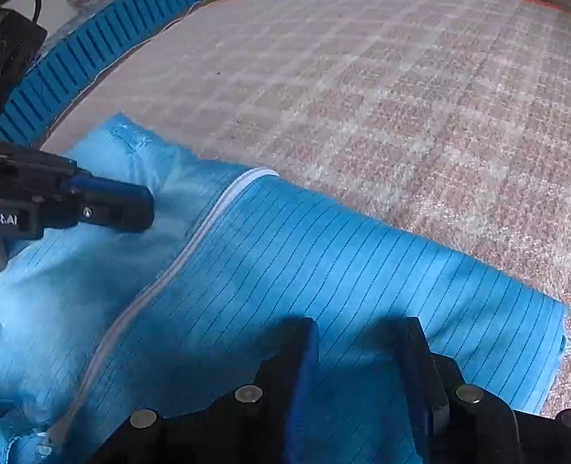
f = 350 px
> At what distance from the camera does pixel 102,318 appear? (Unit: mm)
Pixel 102,318 sits about 155mm away.
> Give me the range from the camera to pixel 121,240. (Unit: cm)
The camera is 18.5cm from pixel 121,240.
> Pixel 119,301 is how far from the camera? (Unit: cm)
About 15.8cm from the camera.
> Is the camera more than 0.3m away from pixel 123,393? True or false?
false
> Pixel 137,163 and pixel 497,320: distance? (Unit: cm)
About 22.6cm apart.
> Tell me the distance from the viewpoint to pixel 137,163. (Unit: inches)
8.8in.
